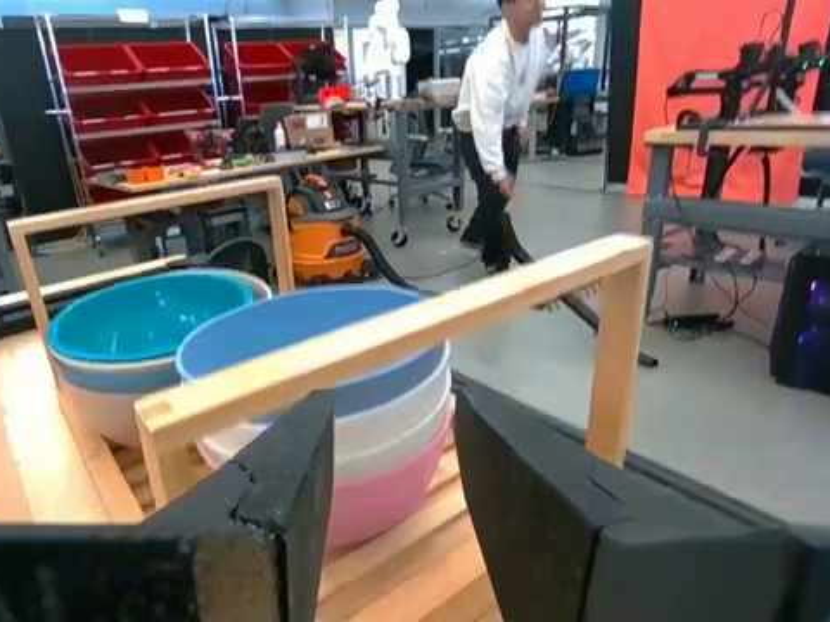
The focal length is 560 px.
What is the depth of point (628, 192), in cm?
465.6
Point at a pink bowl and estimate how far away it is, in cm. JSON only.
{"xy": [376, 500], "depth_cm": 27.2}
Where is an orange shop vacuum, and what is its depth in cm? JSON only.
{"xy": [329, 253], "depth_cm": 312.1}
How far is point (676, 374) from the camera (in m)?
2.048
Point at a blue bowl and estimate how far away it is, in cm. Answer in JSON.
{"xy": [125, 325], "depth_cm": 46.6}
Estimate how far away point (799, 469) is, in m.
1.534
